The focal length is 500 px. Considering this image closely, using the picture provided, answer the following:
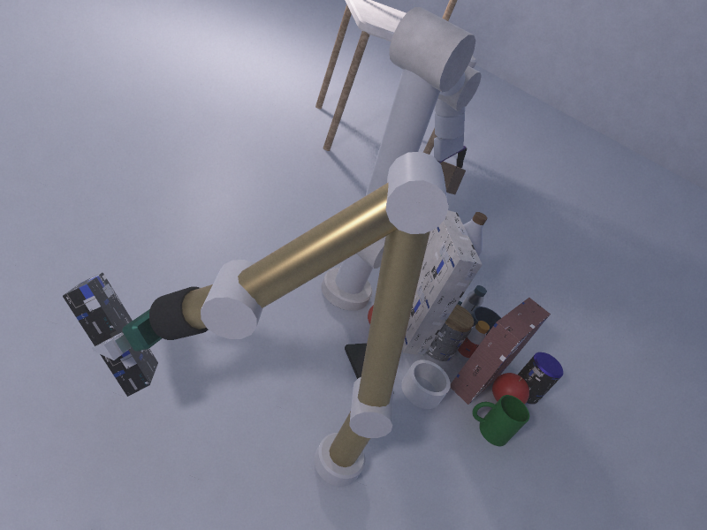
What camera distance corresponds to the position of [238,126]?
5.738ft

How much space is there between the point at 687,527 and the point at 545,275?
82.4 centimetres

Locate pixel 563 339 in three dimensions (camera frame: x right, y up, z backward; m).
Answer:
(0.605, -0.215, -1.427)

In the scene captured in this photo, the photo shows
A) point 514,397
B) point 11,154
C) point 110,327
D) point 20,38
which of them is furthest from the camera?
point 20,38

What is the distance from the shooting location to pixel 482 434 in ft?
3.455

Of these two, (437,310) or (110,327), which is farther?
(437,310)

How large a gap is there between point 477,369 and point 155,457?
2.123 feet

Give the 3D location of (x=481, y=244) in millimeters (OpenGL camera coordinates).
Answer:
(298, 49, -1158)

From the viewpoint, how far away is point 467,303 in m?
1.311

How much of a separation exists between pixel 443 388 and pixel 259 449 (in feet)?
1.380

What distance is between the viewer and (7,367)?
819 millimetres

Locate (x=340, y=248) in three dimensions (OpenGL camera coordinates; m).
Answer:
(-0.014, 0.018, -0.550)

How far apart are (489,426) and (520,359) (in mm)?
312

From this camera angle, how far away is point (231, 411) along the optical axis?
2.941 feet

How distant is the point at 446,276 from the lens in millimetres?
1029

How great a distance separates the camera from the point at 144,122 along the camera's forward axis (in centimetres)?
155.7

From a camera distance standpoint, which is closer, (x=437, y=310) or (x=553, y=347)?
(x=437, y=310)

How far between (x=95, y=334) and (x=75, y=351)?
250mm

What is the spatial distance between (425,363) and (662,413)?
28.54 inches

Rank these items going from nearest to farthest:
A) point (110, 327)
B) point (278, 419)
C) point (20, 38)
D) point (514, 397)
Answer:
1. point (110, 327)
2. point (278, 419)
3. point (514, 397)
4. point (20, 38)

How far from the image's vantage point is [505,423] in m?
1.004

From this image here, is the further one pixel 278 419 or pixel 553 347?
pixel 553 347

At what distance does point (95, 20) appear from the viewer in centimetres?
203.4
